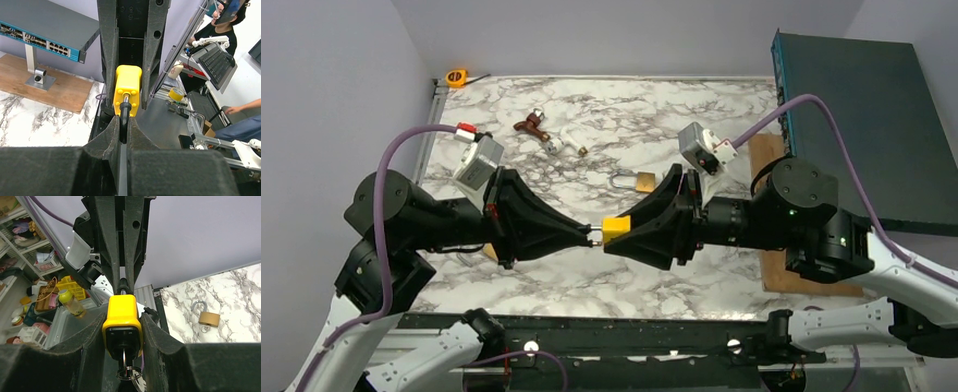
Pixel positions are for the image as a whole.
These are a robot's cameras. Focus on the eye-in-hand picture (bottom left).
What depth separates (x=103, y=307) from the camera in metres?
0.849

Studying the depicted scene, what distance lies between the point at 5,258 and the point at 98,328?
281.3 cm

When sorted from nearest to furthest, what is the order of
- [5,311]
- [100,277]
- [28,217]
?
[100,277] < [28,217] < [5,311]

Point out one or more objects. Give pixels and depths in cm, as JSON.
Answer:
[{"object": "yellow padlock", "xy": [121, 309], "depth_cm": 12.5}, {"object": "key", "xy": [124, 362], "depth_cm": 10.7}]

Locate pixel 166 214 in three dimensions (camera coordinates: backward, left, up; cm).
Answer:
(-60.6, -13.3, 30.4)

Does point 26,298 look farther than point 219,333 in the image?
Yes

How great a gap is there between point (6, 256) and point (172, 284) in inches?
98.18

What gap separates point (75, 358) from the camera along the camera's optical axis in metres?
0.062

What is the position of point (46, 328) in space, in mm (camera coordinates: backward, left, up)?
(-1915, 1028, -405)

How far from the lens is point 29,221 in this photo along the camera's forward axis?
1.859 m

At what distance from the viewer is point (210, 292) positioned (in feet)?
2.281

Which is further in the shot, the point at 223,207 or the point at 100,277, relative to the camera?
the point at 223,207

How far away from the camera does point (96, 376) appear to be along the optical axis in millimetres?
96

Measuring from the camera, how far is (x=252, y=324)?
548 mm

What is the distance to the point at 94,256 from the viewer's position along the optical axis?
22.4 centimetres

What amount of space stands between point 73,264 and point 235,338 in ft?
1.903

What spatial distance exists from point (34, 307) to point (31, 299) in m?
0.417

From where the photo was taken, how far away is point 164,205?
583mm
